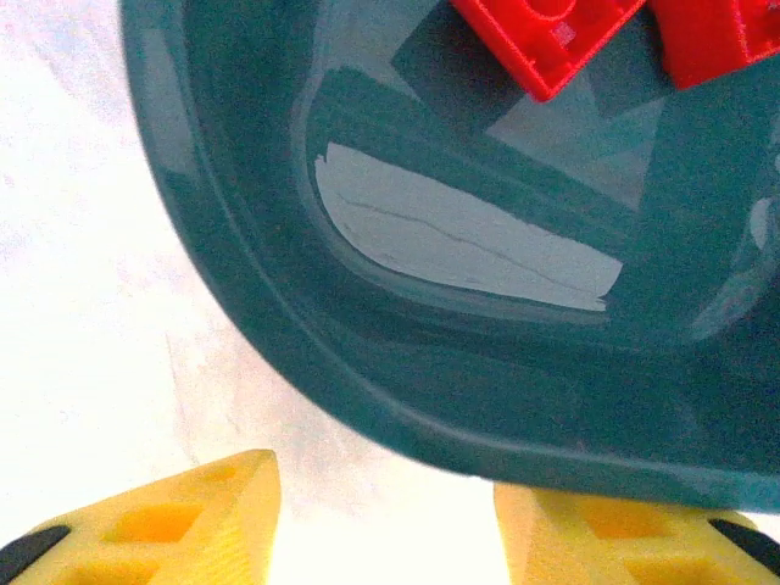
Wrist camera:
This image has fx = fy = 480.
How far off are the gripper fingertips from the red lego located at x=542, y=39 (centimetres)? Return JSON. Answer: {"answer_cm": 9.0}
